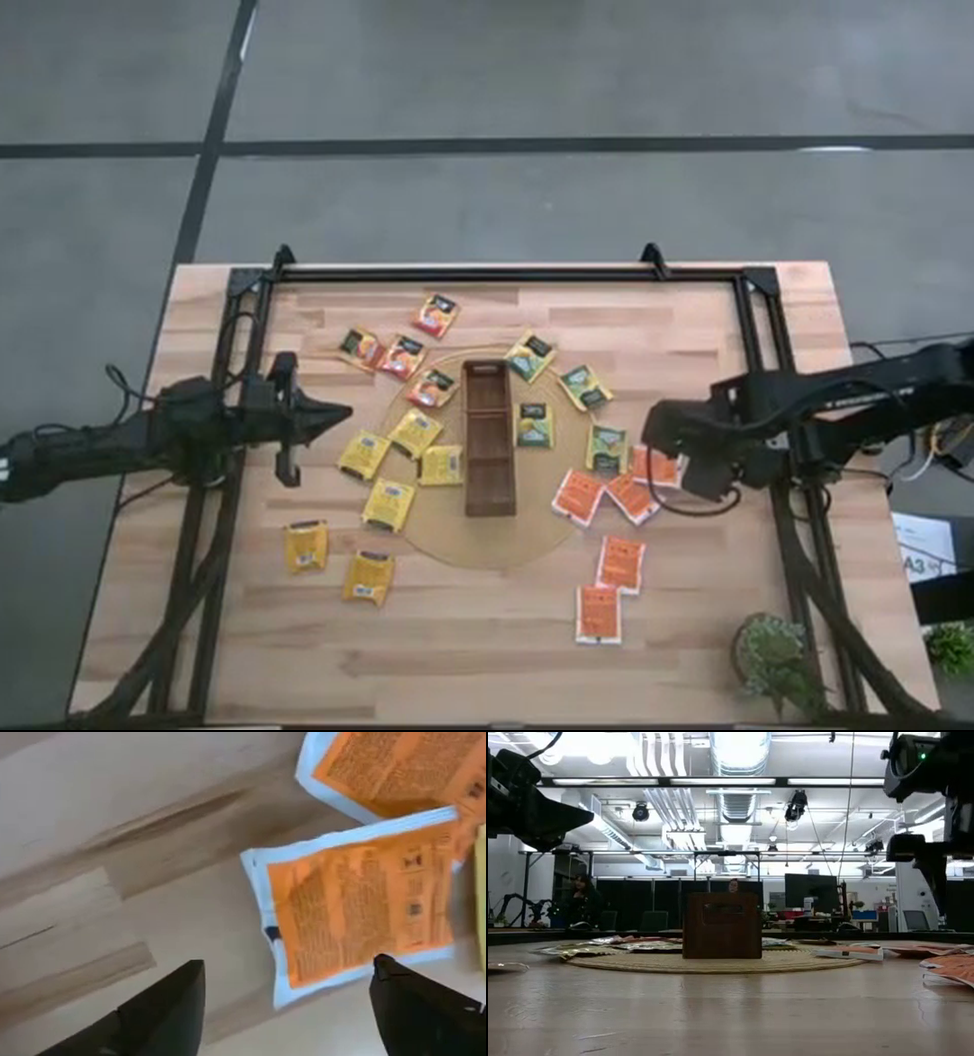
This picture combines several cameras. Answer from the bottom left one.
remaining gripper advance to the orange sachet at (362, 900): 4.1 cm
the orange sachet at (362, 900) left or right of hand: Right
